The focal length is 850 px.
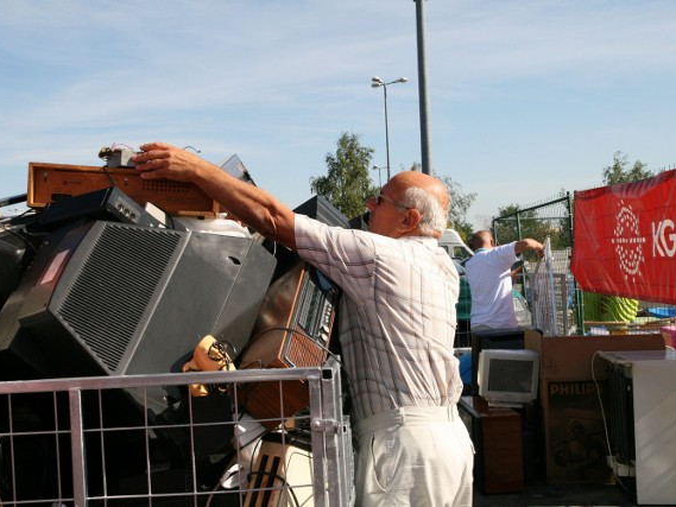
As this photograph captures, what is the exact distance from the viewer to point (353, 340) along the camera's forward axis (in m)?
3.08

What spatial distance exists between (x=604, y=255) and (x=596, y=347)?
205 cm

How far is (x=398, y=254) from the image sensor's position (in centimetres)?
299

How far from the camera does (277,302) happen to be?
9.94 ft

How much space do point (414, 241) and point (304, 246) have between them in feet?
1.46

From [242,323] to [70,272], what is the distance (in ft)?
1.99

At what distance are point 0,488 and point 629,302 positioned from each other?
8.80 metres

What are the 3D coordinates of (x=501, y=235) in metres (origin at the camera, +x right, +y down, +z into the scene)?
(2.85, -0.31, 14.76)

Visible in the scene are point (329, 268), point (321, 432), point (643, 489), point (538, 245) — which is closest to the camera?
point (321, 432)

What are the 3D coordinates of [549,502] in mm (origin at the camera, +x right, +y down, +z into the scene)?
(1488, 1756, 5978)

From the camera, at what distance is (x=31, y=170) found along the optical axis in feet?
10.8

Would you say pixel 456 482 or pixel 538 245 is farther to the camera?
pixel 538 245

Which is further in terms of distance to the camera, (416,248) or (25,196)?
(25,196)

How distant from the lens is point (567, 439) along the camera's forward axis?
6396 millimetres

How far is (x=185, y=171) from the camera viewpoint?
9.94ft

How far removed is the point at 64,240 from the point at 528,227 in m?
10.5

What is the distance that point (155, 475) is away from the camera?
2.76 m

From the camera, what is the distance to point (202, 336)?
2800 mm

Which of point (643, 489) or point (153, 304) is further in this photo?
point (643, 489)

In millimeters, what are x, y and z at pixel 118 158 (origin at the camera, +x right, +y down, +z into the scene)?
(-837, -362, 3232)

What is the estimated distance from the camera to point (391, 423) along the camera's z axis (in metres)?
2.92

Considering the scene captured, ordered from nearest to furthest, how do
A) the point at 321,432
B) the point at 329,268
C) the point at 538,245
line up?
the point at 321,432
the point at 329,268
the point at 538,245

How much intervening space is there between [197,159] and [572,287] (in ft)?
24.1
